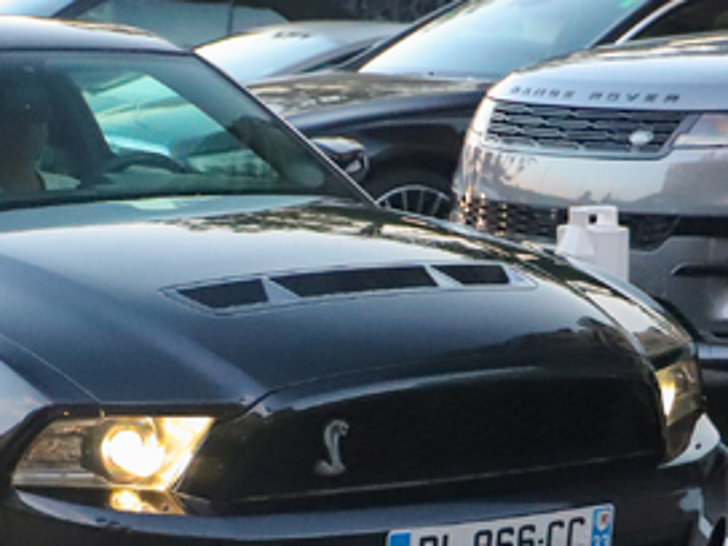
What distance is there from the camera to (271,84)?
12.1 metres

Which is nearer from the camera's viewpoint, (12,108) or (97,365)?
(97,365)

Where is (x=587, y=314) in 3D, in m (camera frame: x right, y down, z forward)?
(0.45, 0.09, 5.46)

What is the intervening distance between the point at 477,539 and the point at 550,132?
4.05 meters

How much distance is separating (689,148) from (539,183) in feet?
1.99

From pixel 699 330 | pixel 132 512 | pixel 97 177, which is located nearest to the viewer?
pixel 132 512

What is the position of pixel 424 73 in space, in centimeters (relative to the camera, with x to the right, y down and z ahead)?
(27, -89, 1204)

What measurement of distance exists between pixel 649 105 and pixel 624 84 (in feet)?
0.59

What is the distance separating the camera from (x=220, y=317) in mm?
5114

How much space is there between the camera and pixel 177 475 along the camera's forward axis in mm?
4869

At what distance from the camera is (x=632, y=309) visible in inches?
223

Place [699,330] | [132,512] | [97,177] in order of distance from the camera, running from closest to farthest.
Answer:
[132,512]
[97,177]
[699,330]

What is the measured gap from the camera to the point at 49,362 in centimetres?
497

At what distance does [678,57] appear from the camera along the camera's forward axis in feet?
29.1

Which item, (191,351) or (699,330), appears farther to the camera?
(699,330)

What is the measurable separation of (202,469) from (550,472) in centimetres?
73

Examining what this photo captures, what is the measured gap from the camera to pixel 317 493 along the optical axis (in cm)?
491

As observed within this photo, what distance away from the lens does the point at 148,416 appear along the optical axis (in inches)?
192

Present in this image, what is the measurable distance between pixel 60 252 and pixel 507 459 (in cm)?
107

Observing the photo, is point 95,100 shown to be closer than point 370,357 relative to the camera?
No

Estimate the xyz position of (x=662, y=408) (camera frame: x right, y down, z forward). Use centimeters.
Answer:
(60, 27, 542)

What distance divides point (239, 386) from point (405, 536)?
0.41 m

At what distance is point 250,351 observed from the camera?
16.4ft
